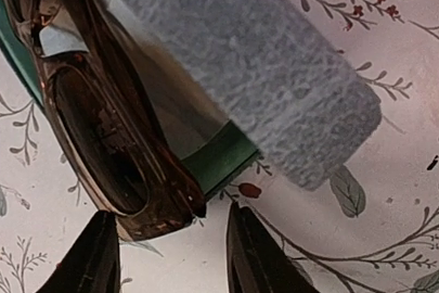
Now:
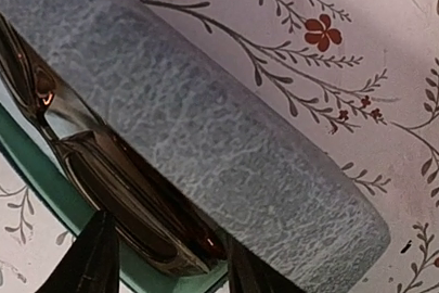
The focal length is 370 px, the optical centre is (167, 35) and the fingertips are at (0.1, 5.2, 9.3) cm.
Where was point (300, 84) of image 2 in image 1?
out of view
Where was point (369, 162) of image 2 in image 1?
[388, 62]
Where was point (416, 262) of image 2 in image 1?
out of view
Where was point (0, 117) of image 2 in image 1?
[7, 24]
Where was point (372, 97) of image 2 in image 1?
out of view
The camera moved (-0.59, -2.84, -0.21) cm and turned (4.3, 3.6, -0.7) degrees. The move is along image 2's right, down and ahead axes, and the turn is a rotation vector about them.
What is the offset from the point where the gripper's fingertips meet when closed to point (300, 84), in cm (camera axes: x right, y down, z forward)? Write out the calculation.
Same point in image 1: out of view, so can't triangulate
Depth ≈ 13.0 cm
Right of the camera ≈ 4.9 cm
Down from the camera ≈ 1.8 cm
From the fingertips = (right, down, depth) - fingertips = (4.9, 1.8, 13.0) - (0.1, 5.2, 9.3) = (4.8, -3.4, 3.7) cm
Between the fingers? no
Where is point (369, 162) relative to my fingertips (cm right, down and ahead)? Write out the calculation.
Same point in image 1: (388, 62)
Lens distortion: too large to triangulate
Depth ≈ 11.9 cm
Right of the camera ≈ 7.6 cm
Down from the camera ≈ 4.7 cm
From the fingertips = (right, down, depth) - fingertips = (7.6, 4.7, 11.9) - (0.1, 5.2, 9.3) = (7.5, -0.5, 2.6) cm
Between the fingers? no
